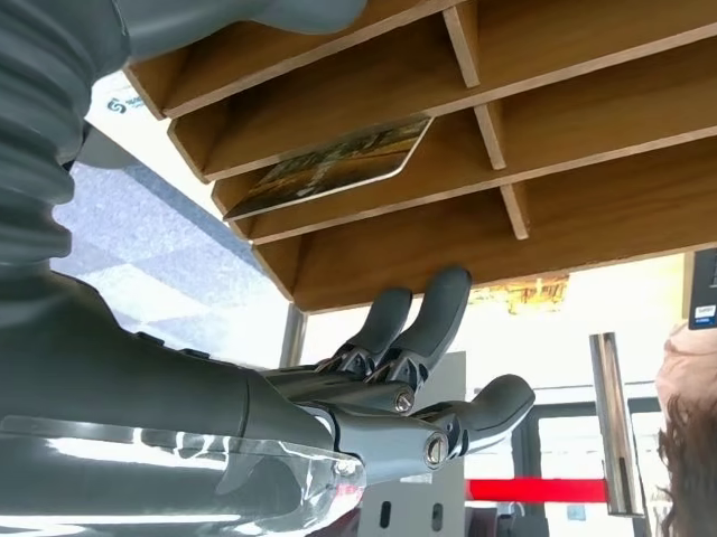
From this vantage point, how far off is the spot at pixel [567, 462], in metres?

3.301 metres.

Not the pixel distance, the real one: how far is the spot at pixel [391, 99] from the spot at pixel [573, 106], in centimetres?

5.6 centimetres.

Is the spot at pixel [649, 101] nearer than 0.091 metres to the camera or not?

No.

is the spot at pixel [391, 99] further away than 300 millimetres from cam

No.

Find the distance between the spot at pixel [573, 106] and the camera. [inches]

5.6 inches.

